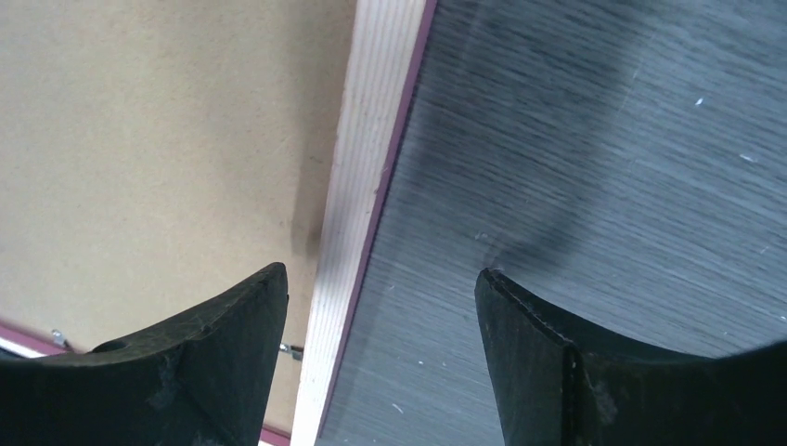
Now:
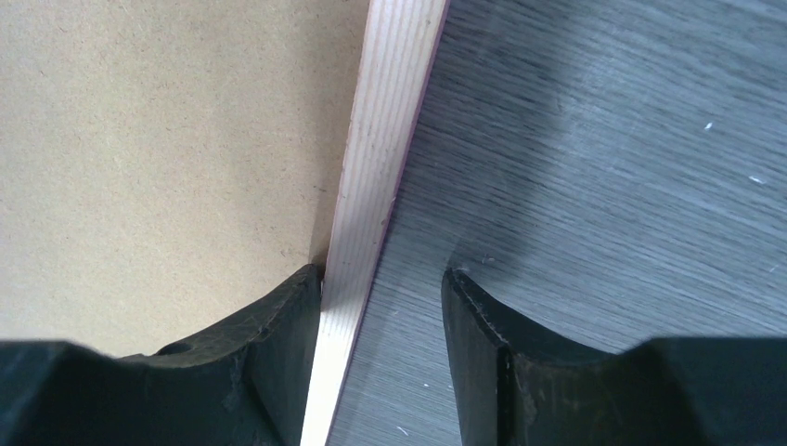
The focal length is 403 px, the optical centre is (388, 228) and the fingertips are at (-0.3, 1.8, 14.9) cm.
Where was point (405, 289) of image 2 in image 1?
[400, 264]
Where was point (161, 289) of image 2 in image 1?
[166, 259]
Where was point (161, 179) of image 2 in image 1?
[166, 149]
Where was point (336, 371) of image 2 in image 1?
[333, 342]
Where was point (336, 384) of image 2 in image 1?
[333, 355]
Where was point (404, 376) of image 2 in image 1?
[399, 353]
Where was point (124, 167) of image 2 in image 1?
[132, 136]
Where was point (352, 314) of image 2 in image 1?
[346, 286]
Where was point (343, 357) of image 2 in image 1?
[340, 328]
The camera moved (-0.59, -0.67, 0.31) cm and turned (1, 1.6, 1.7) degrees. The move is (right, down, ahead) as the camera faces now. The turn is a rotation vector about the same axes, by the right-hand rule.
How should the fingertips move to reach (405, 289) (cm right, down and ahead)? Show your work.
Same point in image 1: (400, 264)
Lens distortion: small
With the camera's turn undone = (400, 264) rotated by (-1, -1.6, -1.7) degrees = (390, 271)
Parallax in y = 271 − 289 = -18 px
Pixels from centre = 271 − 228 = 43 px
Depth = (focal length × move down − pixels from centre × move ahead) ÷ parallax = (403 × (-0.67) − 43 × 0.31) ÷ (-18) = (-270.01 − 13.33) ÷ (-18) = -283.34 ÷ (-18) = 15.7 cm
Right of the camera = (x − centre x) × depth ÷ focal length = (405 − 388) × 15.7 ÷ 403 = 0.7 cm
Down from the camera = (y − centre y) × depth ÷ focal length = (289 − 228) × 15.7 ÷ 403 = 2.4 cm
Offset = (right, down, depth) − fingertips = (0.7, 2.4, 15.7) − (-0.3, 1.8, 14.9) = (1.0, 0.6, 0.8) cm
If I closed now, would that point be between the fingertips? yes
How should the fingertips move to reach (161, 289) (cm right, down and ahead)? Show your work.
Same point in image 1: (166, 259)
Lens distortion: small
With the camera's turn undone = (166, 259) rotated by (-1, -1.6, -1.7) degrees = (152, 274)
Parallax in y = 274 − 289 = -15 px
Pixels from centre = 274 − 228 = 46 px
Depth = (focal length × move down − pixels from centre × move ahead) ÷ parallax = (403 × (-0.67) − 46 × 0.31) ÷ (-15) = (-270.01 − 14.26) ÷ (-15) = -284.27 ÷ (-15) = 19.0 cm
Right of the camera ≈ -10.9 cm
Down from the camera ≈ 2.9 cm
Offset = (right, down, depth) − fingertips = (-10.9, 2.9, 19.0) − (-0.3, 1.8, 14.9) = (-10.6, 1.1, 4.1) cm
If I closed now, would that point be between the fingertips? no
